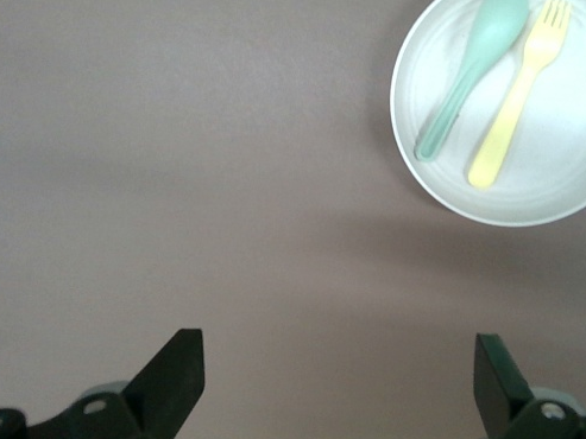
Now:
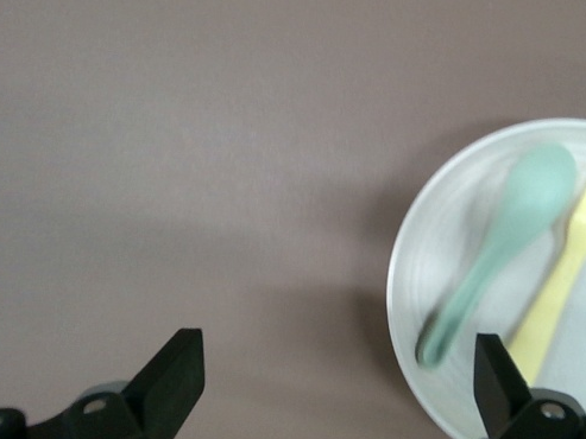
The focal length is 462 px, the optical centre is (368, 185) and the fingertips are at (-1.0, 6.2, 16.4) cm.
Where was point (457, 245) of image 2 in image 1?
[441, 69]
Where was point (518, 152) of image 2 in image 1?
out of view
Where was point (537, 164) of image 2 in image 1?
[499, 1]
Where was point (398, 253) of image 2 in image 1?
[396, 77]
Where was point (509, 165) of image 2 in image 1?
[478, 5]
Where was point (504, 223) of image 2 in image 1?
[476, 50]
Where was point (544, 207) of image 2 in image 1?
[506, 35]
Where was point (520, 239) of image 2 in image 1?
[488, 61]
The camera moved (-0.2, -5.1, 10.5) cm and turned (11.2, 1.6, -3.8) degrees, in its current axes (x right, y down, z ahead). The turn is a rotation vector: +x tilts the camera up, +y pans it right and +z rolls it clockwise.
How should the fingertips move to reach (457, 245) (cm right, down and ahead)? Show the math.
In image 1: (441, 69)
Lens distortion: small
With the camera's turn undone = (441, 69) rotated by (-11.2, -1.6, 3.8) degrees = (430, 166)
Shift in y = 166 - 245 = -79 px
Pixels from centre = 166 - 185 = -19 px
Depth = (focal length · move down - pixels from centre · move ahead) / shift = (462 · (-5.1) - (-19) · 10.5) / (-79) = (-2356.2 - (-199.5)) / (-79) = -2156.7 / (-79) = 27.3 cm
Right of the camera = (x - centre x) · depth / focal length = (457 - 368) · 27.3 / 462 = 5.3 cm
Down from the camera = (y - centre y) · depth / focal length = (245 - 185) · 27.3 / 462 = 3.5 cm
Offset = (right, down, depth) - fingertips = (5.3, 3.5, 27.3) - (-1.0, 6.2, 16.4) = (6.3, -2.7, 10.9) cm
Between the fingers? no
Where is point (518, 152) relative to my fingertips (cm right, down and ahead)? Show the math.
In image 1: out of view, so can't triangulate
Depth by eye ≈ 27.5 cm
Right of the camera = (x - centre x) · depth / focal length = (518 - 368) · 27.5 / 462 = 8.9 cm
Down from the camera = (y - centre y) · depth / focal length = (152 - 185) · 27.5 / 462 = -2.0 cm
Offset = (right, down, depth) - fingertips = (8.9, -2.0, 27.5) - (-1.0, 6.2, 16.4) = (9.9, -8.2, 11.1) cm
Between the fingers? no
